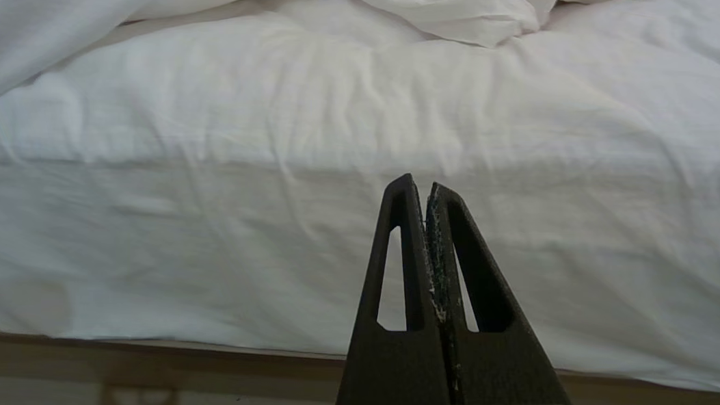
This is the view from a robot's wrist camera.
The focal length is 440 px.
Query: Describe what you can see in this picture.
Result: A closed black gripper points toward the side of a bed covered with a wrinkled white sheet, with some rumpled white bedding on top.
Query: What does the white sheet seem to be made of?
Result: Soft woven fabric
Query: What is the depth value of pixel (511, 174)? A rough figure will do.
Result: Approximately 31cm.
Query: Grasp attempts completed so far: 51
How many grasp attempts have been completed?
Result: 51 grasp attempts have been completed so far.
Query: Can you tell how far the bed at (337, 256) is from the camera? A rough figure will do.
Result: Approximately 36cm.
